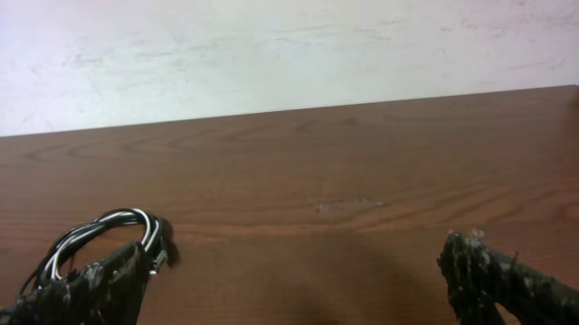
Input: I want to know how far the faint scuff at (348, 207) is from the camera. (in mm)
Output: 355 millimetres
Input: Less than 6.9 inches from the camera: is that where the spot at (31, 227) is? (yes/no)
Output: no
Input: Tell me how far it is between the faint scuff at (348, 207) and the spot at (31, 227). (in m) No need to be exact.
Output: 0.41 metres
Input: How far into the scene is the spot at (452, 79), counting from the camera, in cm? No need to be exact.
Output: 58 centimetres
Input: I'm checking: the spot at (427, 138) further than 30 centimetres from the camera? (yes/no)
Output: yes
